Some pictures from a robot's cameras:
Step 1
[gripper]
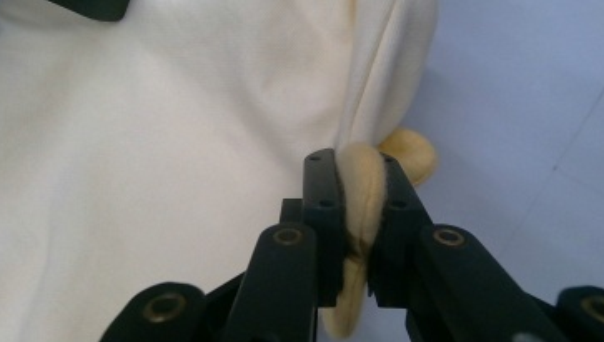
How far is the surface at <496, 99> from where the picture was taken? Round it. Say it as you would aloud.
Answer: thirteen centimetres
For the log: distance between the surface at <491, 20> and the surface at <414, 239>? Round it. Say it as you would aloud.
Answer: ten centimetres
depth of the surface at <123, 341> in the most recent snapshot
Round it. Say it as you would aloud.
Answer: five centimetres
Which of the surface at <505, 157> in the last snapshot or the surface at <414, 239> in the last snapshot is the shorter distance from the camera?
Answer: the surface at <414, 239> in the last snapshot
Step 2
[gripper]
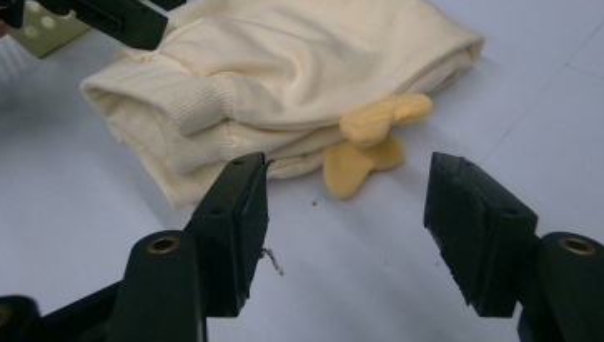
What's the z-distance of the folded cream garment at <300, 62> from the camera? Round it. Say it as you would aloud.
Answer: seventeen centimetres
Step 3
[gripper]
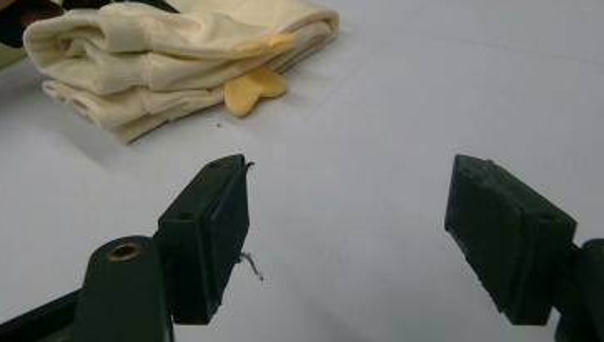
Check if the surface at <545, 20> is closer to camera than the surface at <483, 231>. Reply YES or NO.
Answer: NO
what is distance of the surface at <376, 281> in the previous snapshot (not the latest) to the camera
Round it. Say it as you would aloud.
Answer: seventeen centimetres
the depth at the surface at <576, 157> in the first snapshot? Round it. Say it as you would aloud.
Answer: twelve centimetres
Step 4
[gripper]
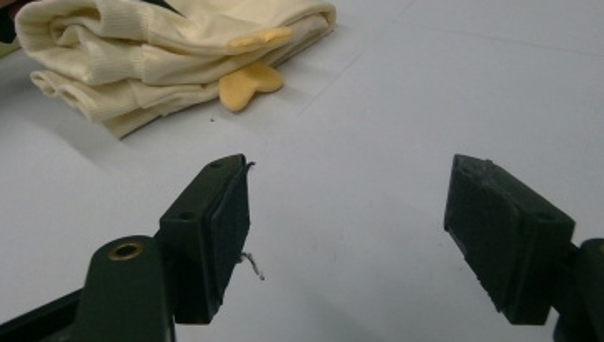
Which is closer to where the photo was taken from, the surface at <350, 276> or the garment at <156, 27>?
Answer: the surface at <350, 276>
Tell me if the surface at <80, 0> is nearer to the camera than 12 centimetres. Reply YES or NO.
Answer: NO
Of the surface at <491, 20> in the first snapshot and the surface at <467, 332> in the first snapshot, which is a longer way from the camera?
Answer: the surface at <491, 20> in the first snapshot
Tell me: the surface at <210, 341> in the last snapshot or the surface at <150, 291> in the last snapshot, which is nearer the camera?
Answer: the surface at <150, 291> in the last snapshot
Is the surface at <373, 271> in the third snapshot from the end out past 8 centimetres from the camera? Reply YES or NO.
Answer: YES
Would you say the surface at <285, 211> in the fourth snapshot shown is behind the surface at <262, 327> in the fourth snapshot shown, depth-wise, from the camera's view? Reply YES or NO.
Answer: YES
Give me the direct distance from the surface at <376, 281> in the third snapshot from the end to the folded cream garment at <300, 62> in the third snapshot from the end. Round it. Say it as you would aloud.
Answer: eleven centimetres
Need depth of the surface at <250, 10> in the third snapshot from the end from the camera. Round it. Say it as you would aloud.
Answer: twenty-one centimetres
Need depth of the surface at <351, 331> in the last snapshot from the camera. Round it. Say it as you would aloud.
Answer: fifteen centimetres
